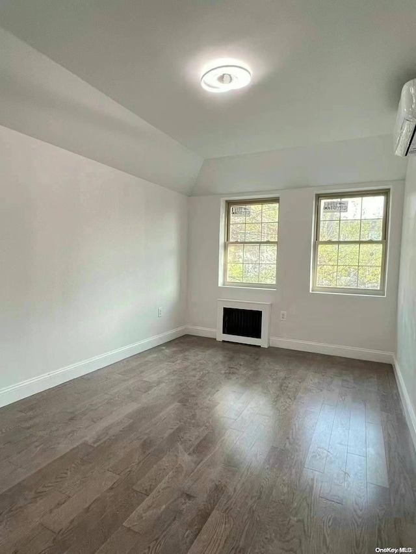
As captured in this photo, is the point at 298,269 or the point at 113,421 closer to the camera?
the point at 113,421

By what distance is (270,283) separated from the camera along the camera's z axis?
4.68 m

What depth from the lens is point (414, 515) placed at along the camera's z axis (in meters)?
1.54

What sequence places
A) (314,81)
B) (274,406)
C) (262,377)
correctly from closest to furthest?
1. (314,81)
2. (274,406)
3. (262,377)

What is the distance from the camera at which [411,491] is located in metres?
1.71

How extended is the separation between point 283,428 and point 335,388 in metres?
1.06

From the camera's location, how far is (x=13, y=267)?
103 inches

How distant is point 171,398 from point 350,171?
11.0 feet

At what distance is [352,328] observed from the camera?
410 cm

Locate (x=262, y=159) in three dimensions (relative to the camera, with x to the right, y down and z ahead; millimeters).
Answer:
(713, -1528, 4059)

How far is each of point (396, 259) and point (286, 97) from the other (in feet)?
8.04

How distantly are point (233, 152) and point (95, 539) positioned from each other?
3820mm

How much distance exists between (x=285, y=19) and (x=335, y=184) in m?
2.76

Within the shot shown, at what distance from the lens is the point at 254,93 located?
7.98ft

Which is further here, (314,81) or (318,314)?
(318,314)

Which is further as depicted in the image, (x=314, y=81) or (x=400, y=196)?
(x=400, y=196)

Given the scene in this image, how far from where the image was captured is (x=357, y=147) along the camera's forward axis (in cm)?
355

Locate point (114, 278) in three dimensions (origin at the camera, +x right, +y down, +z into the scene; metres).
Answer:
(-1.11, 0.02, 3.68)

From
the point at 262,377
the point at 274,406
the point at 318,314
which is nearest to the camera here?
the point at 274,406

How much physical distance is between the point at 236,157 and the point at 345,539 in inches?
153

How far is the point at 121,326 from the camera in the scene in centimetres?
383

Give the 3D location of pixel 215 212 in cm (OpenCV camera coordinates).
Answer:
(12, -102, 490)

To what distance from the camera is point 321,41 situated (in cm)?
180
